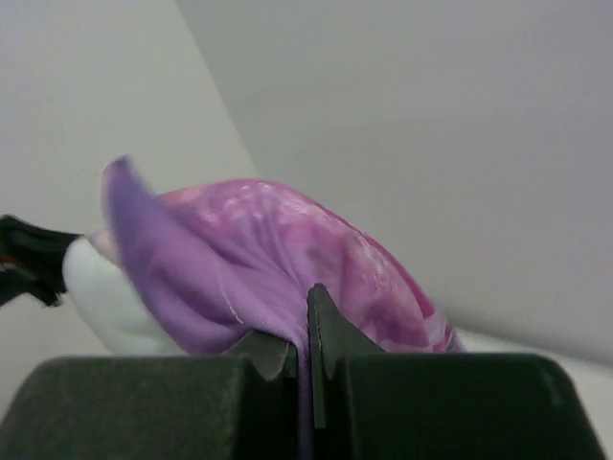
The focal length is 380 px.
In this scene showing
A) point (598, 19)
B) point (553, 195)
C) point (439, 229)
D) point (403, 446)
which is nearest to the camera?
point (403, 446)

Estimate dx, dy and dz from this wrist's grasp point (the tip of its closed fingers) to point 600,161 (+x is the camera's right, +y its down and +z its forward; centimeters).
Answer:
(38.3, -11.7, 34.3)

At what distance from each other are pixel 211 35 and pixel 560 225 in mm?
844

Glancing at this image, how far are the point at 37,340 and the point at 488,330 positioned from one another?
965mm

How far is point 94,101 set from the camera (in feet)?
2.697

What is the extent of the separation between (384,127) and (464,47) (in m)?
0.203

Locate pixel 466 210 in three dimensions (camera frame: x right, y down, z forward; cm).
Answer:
(28.3, -4.0, 68.3)

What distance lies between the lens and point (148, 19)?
0.874 meters

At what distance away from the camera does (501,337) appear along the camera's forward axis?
80.8 cm

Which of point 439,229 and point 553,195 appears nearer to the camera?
point 553,195

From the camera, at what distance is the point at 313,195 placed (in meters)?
0.986

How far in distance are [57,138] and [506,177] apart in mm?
874

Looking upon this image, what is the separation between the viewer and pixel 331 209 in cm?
96.9

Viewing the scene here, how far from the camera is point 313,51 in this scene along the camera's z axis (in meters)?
0.720

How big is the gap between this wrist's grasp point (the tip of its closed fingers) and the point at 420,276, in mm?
781

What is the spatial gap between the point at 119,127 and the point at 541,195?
2.840ft

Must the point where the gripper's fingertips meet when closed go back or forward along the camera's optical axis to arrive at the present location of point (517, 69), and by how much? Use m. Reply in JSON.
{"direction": "forward", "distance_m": 0.352}

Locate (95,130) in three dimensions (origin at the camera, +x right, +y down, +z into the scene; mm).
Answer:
(-480, -226, 830)

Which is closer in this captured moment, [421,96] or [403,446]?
[403,446]

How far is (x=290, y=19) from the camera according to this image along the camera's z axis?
2.349ft

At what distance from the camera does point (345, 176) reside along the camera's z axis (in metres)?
0.861

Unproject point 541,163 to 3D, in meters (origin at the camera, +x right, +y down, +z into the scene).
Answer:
(0.336, -0.101, 0.544)

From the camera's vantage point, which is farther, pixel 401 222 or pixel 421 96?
pixel 401 222

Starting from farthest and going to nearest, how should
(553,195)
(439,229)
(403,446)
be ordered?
(439,229) > (553,195) > (403,446)

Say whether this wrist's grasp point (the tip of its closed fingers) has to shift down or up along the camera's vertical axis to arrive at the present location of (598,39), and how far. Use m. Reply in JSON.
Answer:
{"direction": "up", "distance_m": 0.245}

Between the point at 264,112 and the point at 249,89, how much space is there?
0.216 ft

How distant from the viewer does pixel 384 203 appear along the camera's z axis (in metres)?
0.823
